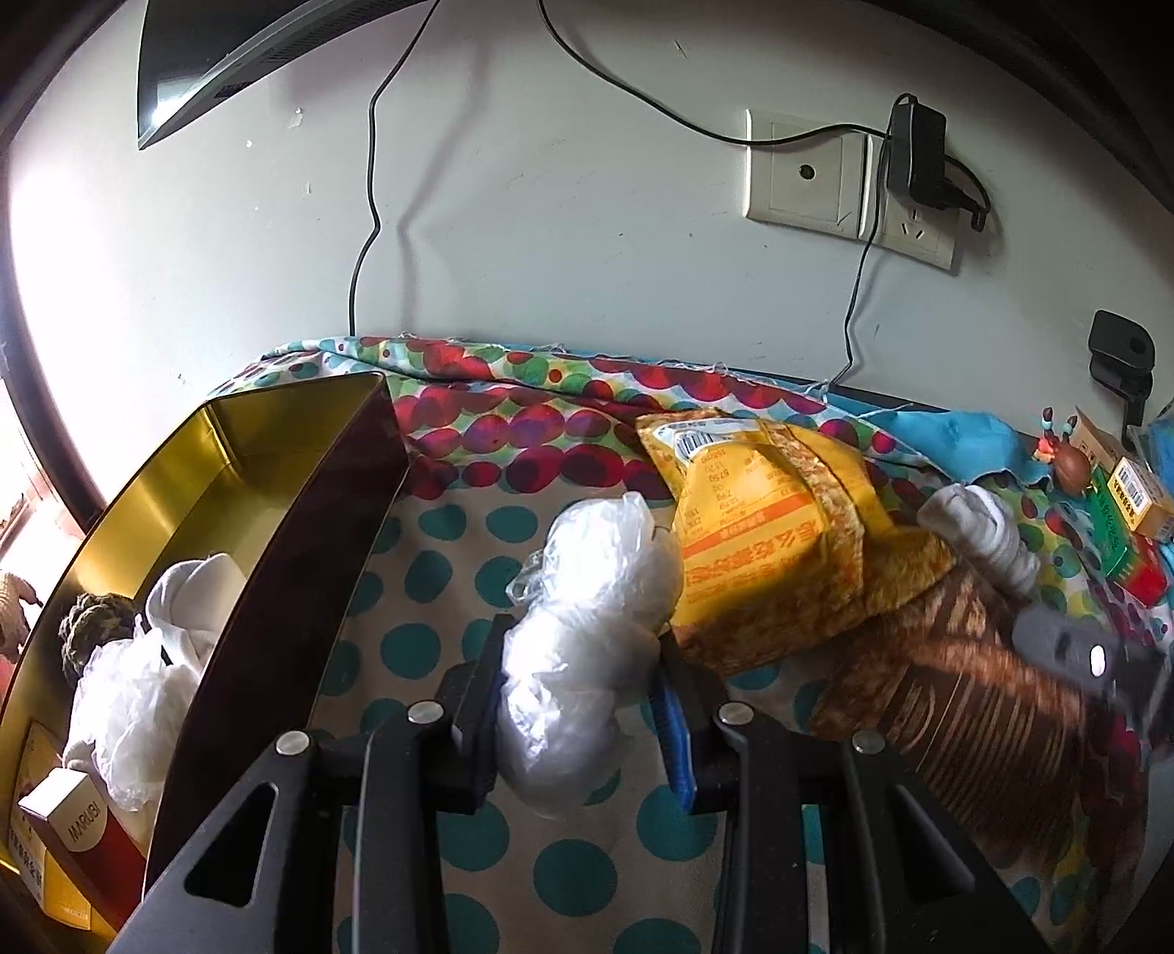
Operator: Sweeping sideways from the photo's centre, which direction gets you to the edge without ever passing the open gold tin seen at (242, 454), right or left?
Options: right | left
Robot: right
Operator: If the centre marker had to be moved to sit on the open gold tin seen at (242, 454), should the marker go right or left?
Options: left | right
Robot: left
